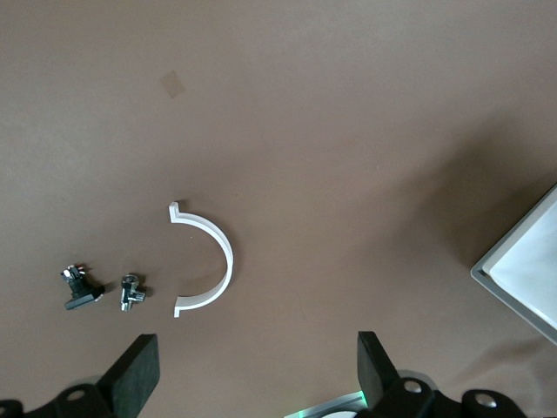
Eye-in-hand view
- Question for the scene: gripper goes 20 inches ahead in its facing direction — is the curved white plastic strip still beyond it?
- No.
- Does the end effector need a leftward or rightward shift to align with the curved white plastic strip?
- To reach the curved white plastic strip, the hand has to go left.
